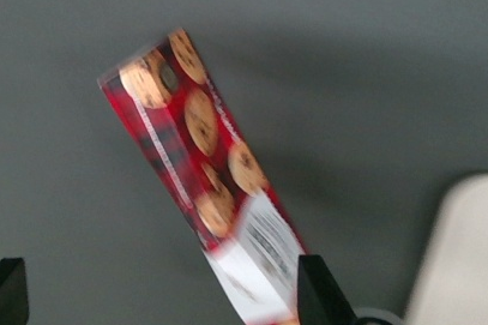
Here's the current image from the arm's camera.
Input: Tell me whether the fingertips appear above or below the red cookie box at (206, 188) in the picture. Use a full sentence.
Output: The fingertips appear below the red cookie box at (206, 188) in the picture.
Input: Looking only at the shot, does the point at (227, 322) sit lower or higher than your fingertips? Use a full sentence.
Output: In the shot, the point at (227, 322) appears lower than the fingertips.
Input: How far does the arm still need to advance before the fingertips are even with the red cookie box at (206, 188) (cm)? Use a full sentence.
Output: The approach-axis offset between the TCP and the red cookie box at (206, 188) is 16.4 cm.
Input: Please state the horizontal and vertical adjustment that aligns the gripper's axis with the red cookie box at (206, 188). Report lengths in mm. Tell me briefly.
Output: Move 23 mm right and 31 mm down.
